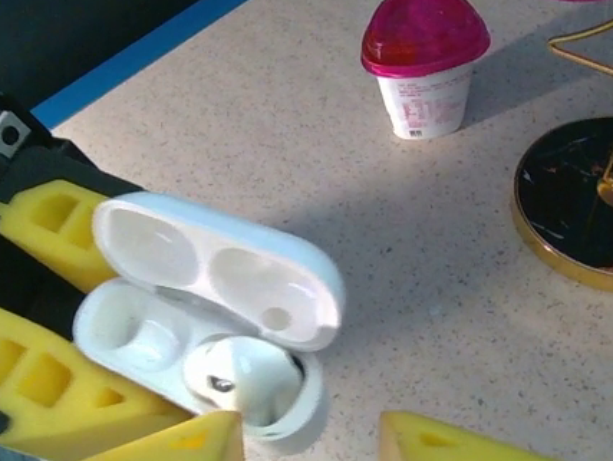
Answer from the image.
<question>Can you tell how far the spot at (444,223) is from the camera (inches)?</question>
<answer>18.0in.</answer>
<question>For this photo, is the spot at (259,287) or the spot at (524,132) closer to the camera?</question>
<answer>The spot at (259,287).</answer>
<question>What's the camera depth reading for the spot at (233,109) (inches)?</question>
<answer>23.3in.</answer>
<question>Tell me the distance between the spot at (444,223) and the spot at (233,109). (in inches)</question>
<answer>10.3in.</answer>
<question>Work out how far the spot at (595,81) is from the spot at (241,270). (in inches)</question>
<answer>19.9in.</answer>
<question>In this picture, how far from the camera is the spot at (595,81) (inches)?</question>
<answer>20.1in.</answer>
